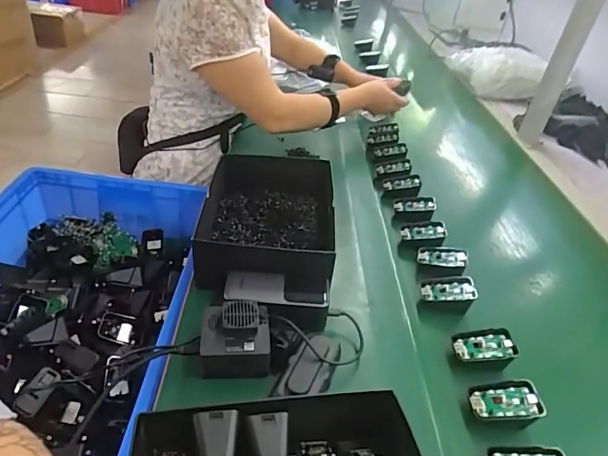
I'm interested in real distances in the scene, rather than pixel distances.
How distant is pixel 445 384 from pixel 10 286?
0.711m

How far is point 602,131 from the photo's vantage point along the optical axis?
1.188 meters

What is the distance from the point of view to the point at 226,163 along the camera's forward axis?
74.5 cm

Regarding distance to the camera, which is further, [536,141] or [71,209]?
[536,141]

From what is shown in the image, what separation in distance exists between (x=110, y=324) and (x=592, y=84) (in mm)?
1505

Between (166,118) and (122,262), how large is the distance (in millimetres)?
350

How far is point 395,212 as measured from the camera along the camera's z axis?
0.807 m

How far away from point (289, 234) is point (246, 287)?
0.149m

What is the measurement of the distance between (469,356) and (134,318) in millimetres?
505

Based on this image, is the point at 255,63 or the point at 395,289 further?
the point at 255,63

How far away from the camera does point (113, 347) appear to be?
0.669 m

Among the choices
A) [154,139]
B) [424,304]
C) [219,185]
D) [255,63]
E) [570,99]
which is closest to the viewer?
[424,304]

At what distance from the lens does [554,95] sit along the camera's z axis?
106.7 cm

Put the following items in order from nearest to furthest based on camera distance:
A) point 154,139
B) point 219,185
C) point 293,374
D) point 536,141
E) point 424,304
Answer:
point 293,374
point 424,304
point 219,185
point 154,139
point 536,141

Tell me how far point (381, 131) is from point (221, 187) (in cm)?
47.9

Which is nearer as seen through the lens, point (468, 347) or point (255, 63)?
point (468, 347)

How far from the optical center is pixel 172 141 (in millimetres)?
997

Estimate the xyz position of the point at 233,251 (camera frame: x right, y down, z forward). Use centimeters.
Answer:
(-9.2, 3.0, 56.3)

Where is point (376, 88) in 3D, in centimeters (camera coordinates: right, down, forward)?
(14.9, -29.0, 93.7)

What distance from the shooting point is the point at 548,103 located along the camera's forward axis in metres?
1.071

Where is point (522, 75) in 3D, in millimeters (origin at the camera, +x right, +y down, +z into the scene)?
(662, -466, 1408)

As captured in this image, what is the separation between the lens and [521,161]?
1342 mm

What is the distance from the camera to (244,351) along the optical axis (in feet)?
1.581
